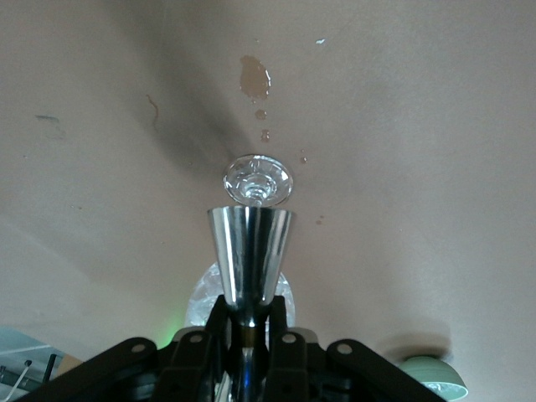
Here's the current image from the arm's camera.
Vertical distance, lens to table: 10 in.
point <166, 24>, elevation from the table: 0 in.
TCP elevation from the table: 7 in.
